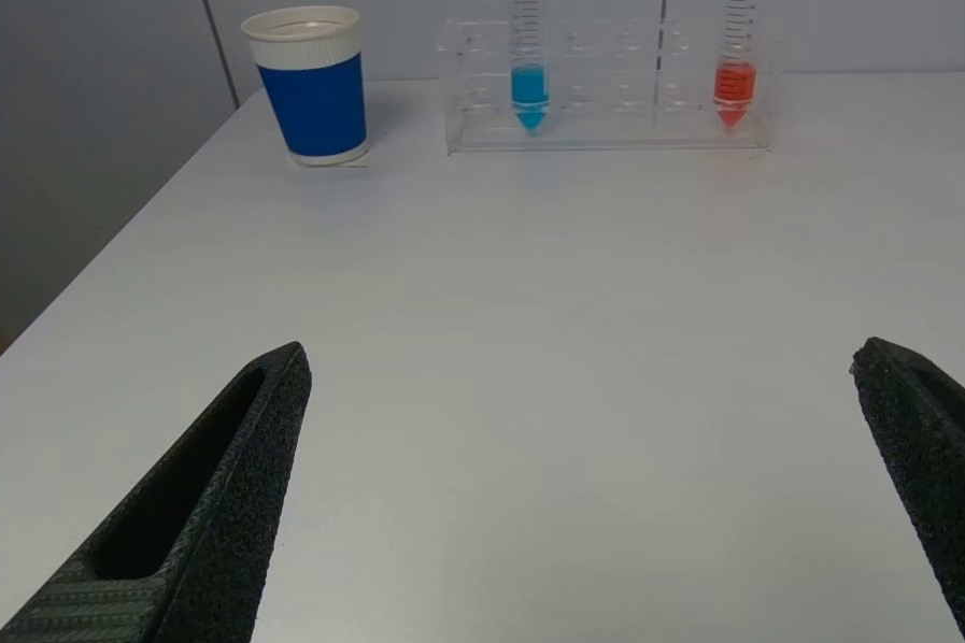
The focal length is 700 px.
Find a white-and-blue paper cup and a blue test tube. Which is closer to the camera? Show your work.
White-and-blue paper cup: pixel (306, 39), depth ≈ 44.2 cm
Blue test tube: pixel (535, 98), depth ≈ 50.2 cm
Comparison: 44.2 < 50.2
Closer to the camera: white-and-blue paper cup
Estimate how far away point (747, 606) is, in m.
0.23
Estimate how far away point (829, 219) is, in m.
0.43
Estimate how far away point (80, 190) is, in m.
0.79
